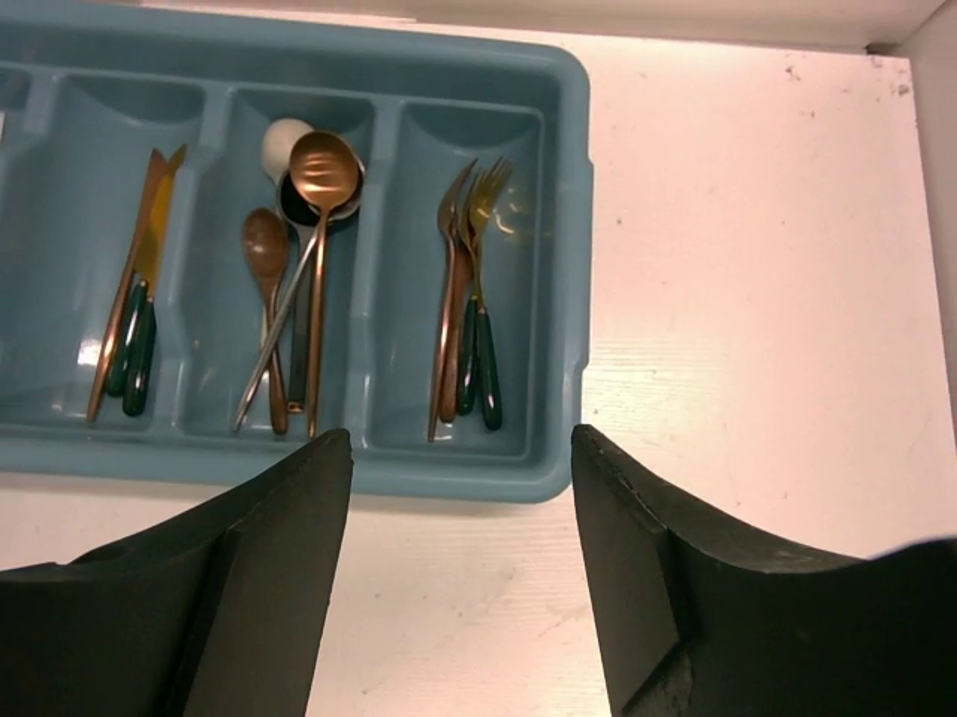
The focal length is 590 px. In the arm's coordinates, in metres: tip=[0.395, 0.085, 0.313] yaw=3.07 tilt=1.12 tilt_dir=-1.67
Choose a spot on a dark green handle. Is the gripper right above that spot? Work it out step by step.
Dark green handle: pixel (489, 392)
Going straight down, the gripper lands at: (454, 478)
Gap right in the picture ≈ 0.025 m
Gap up in the picture ≈ 0.062 m
Picture right, in the arm's axes = (cos(yaw), sin(yaw)) = (cos(3.07), sin(3.07)) = (-0.997, 0.072)
Picture up, in the arm's axes = (-sin(yaw), cos(yaw)) = (-0.072, -0.997)
Move = gap right × picture right + gap up × picture up = 0.025 × (-0.997, 0.072) + 0.062 × (-0.072, -0.997) = (-0.029, -0.060) m
New position = tip + move = (0.395, 0.085) + (-0.029, -0.060) = (0.366, 0.025) m
Distance to move = √((-0.029)² + (-0.060)²) = 0.067 m
Lined up (within 0.02 m)? 0.067 ≥ 0.02, so no
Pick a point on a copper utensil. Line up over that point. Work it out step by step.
Copper utensil: pixel (263, 232)
Going straight down, the gripper lands at: (454, 478)
Gap right in the picture ≈ -0.135 m
Gap up in the picture ≈ 0.174 m
Picture right, in the arm's axes = (cos(yaw), sin(yaw)) = (cos(3.07), sin(3.07)) = (-0.997, 0.072)
Picture up, in the arm's axes = (-sin(yaw), cos(yaw)) = (-0.072, -0.997)
Move = gap right × picture right + gap up × picture up = -0.135 × (-0.997, 0.072) + 0.174 × (-0.072, -0.997) = (0.122, -0.183) m
New position = tip + move = (0.395, 0.085) + (0.122, -0.183) = (0.517, -0.098) m
Distance to move = √(0.122² + (-0.183)²) = 0.220 m
Already lined up (within 0.02 m)? 0.220 ≥ 0.02, so no
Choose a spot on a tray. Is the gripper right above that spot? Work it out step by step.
Tray: pixel (105, 82)
Going straight down, the gripper lands at: (454, 478)
Gap right in the picture ≈ -0.248 m
Gap up in the picture ≈ 0.277 m
Picture right, in the arm's axes = (cos(yaw), sin(yaw)) = (cos(3.07), sin(3.07)) = (-0.997, 0.072)
Picture up, in the arm's axes = (-sin(yaw), cos(yaw)) = (-0.072, -0.997)
Move = gap right × picture right + gap up × picture up = -0.248 × (-0.997, 0.072) + 0.277 × (-0.072, -0.997) = (0.227, -0.294) m
New position = tip + move = (0.395, 0.085) + (0.227, -0.294) = (0.622, -0.209) m
Distance to move = √(0.227² + (-0.294)²) = 0.371 m
Lined up (within 0.02 m)? 0.371 ≥ 0.02, so no
